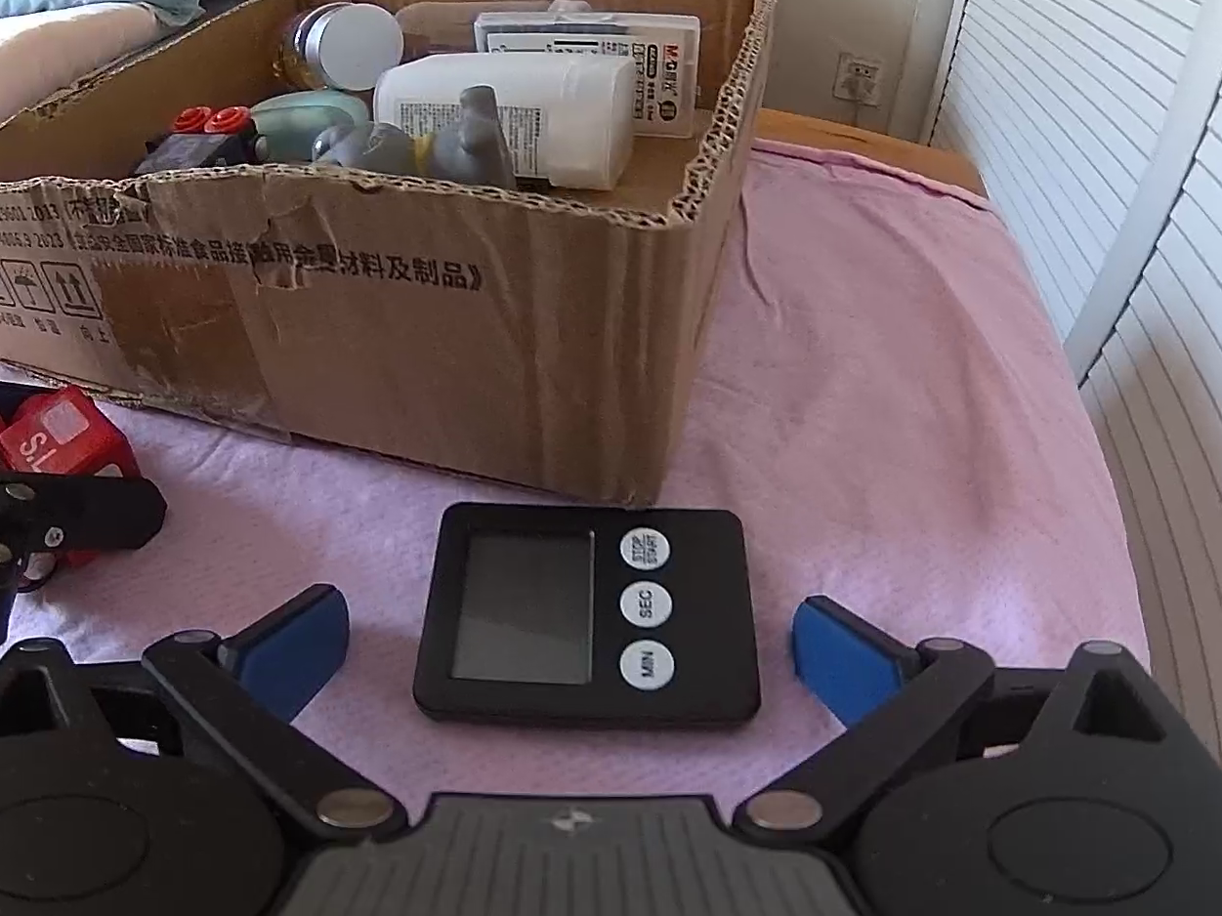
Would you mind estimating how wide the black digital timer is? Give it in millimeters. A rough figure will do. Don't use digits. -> Sixty-eight millimetres
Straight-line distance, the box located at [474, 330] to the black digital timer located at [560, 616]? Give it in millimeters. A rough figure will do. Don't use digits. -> Sixty-one millimetres
